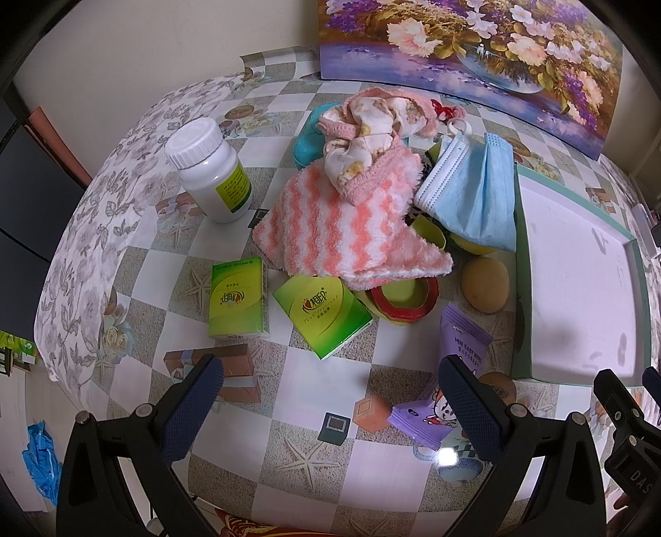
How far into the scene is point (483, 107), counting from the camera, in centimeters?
29.4 centimeters.
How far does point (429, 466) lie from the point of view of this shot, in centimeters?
15.2 centimeters.
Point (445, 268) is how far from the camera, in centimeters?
14.9 centimeters.
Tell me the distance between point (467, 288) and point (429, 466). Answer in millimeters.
151 millimeters.
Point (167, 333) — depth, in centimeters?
20.8 centimeters.
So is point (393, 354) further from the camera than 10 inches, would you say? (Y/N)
N.
